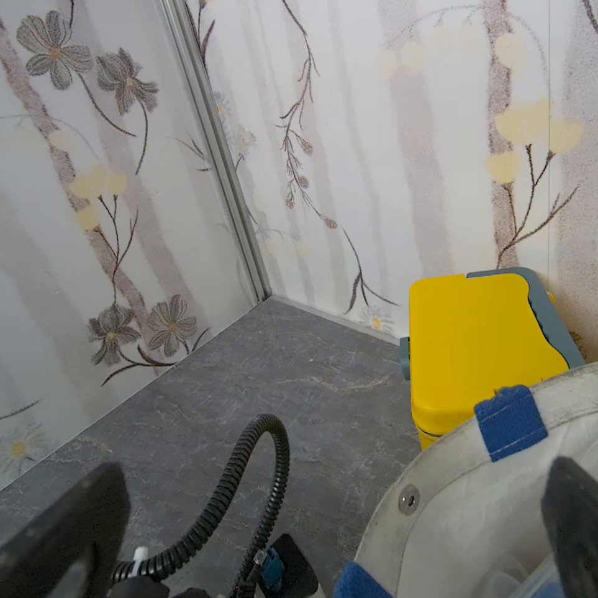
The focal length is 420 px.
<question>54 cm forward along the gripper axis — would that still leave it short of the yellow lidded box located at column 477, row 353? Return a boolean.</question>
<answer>false</answer>
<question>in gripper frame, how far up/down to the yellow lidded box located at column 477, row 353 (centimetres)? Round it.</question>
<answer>18 down</answer>
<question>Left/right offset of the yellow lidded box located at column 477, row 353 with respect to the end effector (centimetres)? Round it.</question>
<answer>15 right</answer>
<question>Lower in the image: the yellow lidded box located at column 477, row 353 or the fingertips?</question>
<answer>the fingertips</answer>
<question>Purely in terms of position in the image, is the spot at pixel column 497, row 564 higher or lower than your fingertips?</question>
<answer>lower</answer>
